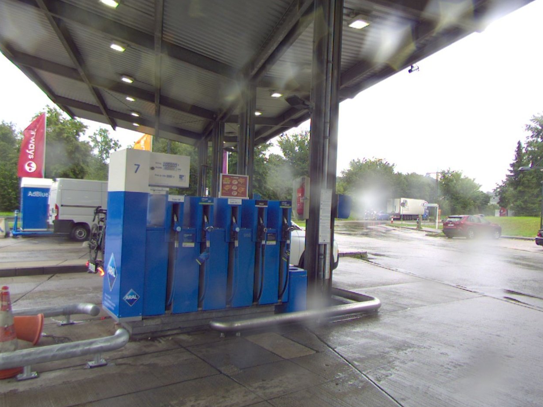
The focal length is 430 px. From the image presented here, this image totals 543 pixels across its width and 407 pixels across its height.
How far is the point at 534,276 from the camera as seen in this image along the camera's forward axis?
10.3 metres

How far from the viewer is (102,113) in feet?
67.1

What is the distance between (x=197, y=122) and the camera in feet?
68.5

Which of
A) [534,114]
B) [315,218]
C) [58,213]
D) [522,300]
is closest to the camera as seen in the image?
[315,218]

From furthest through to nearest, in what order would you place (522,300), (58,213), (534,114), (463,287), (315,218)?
(534,114)
(58,213)
(463,287)
(522,300)
(315,218)

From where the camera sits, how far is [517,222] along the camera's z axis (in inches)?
1564

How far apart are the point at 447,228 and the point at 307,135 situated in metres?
27.5

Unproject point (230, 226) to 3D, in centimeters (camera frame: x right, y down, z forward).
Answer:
(-51, 27, 527)

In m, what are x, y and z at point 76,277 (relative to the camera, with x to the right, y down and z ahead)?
(-3.74, 1.37, 7.98)

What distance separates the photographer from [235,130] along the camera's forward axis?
12.0 metres

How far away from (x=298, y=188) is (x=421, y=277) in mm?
4544

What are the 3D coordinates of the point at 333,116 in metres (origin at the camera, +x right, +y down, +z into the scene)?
(0.95, -1.29, 6.66)

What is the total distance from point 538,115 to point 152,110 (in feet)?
172

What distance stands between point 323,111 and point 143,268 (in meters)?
3.51

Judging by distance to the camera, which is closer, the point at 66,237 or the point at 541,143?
the point at 66,237

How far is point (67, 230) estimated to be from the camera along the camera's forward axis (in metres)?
16.7

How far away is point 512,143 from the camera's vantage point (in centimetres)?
4825

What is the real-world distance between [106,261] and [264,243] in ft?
6.54

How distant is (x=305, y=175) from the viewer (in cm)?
635

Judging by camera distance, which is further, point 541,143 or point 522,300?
point 541,143

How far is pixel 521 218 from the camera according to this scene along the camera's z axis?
40.9m

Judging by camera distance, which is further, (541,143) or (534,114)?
(534,114)

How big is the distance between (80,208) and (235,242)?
13.6 metres
